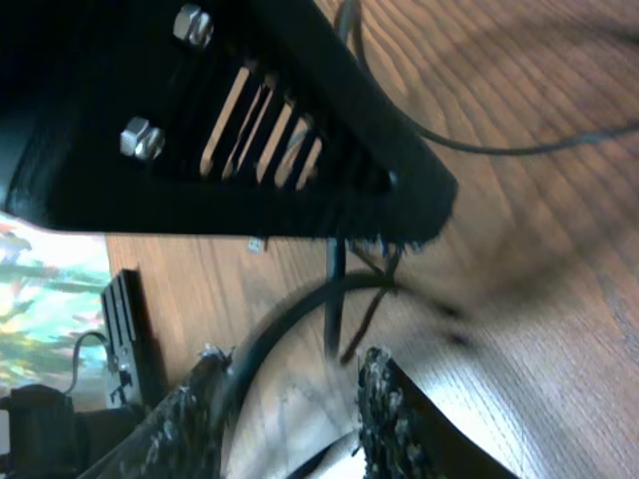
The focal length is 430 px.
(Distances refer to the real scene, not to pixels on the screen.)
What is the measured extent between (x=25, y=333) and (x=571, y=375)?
1359 millimetres

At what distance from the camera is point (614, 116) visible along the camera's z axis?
0.266m

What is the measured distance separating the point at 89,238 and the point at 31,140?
3.469 feet

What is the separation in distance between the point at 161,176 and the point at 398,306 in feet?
0.890

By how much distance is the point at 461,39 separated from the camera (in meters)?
0.337

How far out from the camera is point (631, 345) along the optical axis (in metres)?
0.239

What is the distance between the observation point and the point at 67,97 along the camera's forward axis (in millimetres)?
61

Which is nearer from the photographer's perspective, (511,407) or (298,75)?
(298,75)

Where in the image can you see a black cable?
(253, 353)

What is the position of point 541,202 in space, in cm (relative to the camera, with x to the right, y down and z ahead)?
(13.6, -2.3, 27.9)

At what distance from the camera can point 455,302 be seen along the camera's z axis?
0.298m

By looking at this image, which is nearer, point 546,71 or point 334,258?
point 546,71

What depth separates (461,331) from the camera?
0.292 meters

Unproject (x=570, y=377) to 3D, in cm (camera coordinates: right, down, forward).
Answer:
(13.8, 7.7, 25.2)

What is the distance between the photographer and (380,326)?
1.074 feet

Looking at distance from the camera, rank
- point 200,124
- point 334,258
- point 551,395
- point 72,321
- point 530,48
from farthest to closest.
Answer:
point 72,321, point 334,258, point 530,48, point 551,395, point 200,124

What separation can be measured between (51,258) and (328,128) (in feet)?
3.660

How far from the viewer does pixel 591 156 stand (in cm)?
26.8
